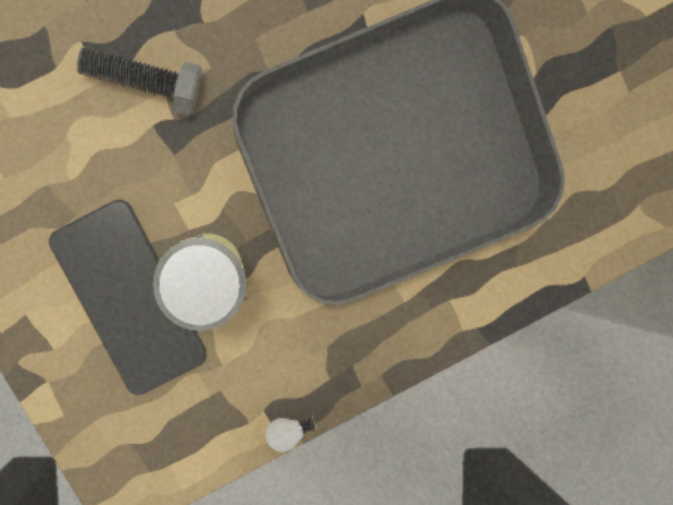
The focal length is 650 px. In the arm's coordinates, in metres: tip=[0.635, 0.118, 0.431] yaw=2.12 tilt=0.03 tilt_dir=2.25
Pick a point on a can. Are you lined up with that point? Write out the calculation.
Can: at (200, 283)
Where the gripper would land: (238, 294)
Error right in the image ≈ -0.023 m
Error up in the image ≈ 0.022 m
Image right, in the arm's axes = (cos(yaw), sin(yaw)) = (cos(2.12), sin(2.12)) = (-0.522, 0.853)
Image up, in the arm's axes = (-sin(yaw), cos(yaw)) = (-0.853, -0.522)
Move = error right * image right + error up * image up = -0.023 * (-0.522, 0.853) + 0.022 * (-0.853, -0.522) = (-0.007, -0.031) m
New position = tip + move = (0.635, 0.118) + (-0.007, -0.031) = (0.628, 0.087) m
Length of the move = sqrt((-0.007)^2 + (-0.031)^2) = 0.032 m
Lined up (within 0.02 m)? 0.032 >= 0.02, so no
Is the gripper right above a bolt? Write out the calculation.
Bolt: at (144, 76)
Where the gripper would land: (238, 294)
Error right in the image ≈ -0.063 m
Error up in the image ≈ 0.159 m
Image right, in the arm's axes = (cos(yaw), sin(yaw)) = (cos(2.12), sin(2.12)) = (-0.522, 0.853)
Image up, in the arm's axes = (-sin(yaw), cos(yaw)) = (-0.853, -0.522)
Move = error right * image right + error up * image up = -0.063 * (-0.522, 0.853) + 0.159 * (-0.853, -0.522) = (-0.103, -0.137) m
New position = tip + move = (0.635, 0.118) + (-0.103, -0.137) = (0.532, -0.019) m
Length of the move = sqrt((-0.103)^2 + (-0.137)^2) = 0.171 m
Lined up (within 0.02 m)? 0.171 >= 0.02, so no
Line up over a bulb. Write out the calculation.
Bulb: at (287, 432)
Where the gripper would land: (238, 294)
Error right in the image ≈ 0.034 m
Error up in the image ≈ -0.104 m
Image right, in the arm's axes = (cos(yaw), sin(yaw)) = (cos(2.12), sin(2.12)) = (-0.522, 0.853)
Image up, in the arm's axes = (-sin(yaw), cos(yaw)) = (-0.853, -0.522)
Move = error right * image right + error up * image up = 0.034 * (-0.522, 0.853) + (-0.104) * (-0.853, -0.522) = (0.071, 0.083) m
New position = tip + move = (0.635, 0.118) + (0.071, 0.083) = (0.706, 0.201) m
Length of the move = sqrt(0.071^2 + 0.083^2) = 0.109 m
Lined up before moving (within 0.02 m)? 0.109 >= 0.02, so no
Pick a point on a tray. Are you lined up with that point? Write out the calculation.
Tray: at (399, 147)
Where the gripper would land: (238, 294)
Error right in the image ≈ 0.124 m
Error up in the image ≈ 0.108 m
Image right, in the arm's axes = (cos(yaw), sin(yaw)) = (cos(2.12), sin(2.12)) = (-0.522, 0.853)
Image up, in the arm's axes = (-sin(yaw), cos(yaw)) = (-0.853, -0.522)
Move = error right * image right + error up * image up = 0.124 * (-0.522, 0.853) + 0.108 * (-0.853, -0.522) = (-0.157, 0.049) m
New position = tip + move = (0.635, 0.118) + (-0.157, 0.049) = (0.478, 0.167) m
Length of the move = sqrt((-0.157)^2 + 0.049^2) = 0.164 m
Lined up (within 0.02 m)? 0.164 >= 0.02, so no
